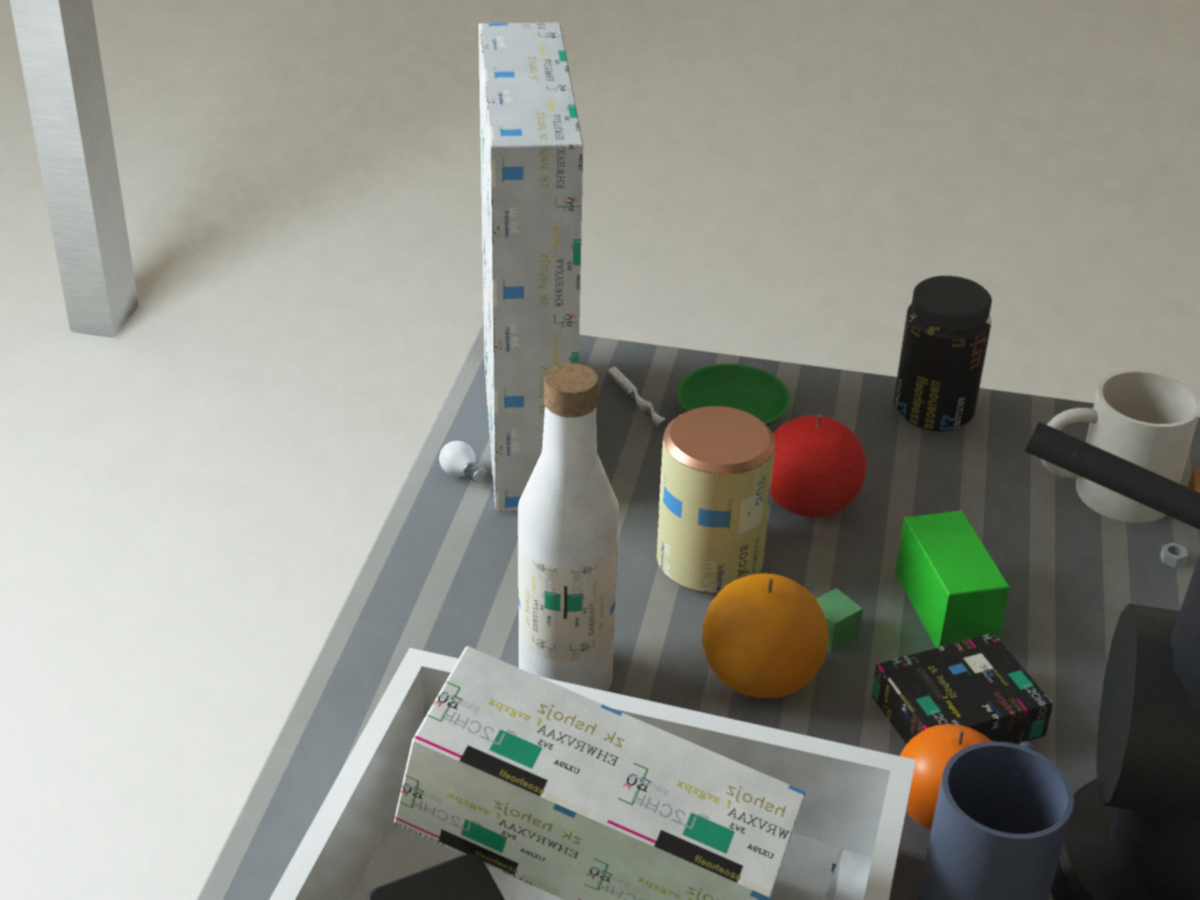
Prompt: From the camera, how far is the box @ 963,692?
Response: 1.08 m

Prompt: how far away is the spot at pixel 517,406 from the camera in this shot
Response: 1.21 m

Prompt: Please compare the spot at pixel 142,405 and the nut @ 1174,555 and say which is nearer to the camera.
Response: The nut @ 1174,555

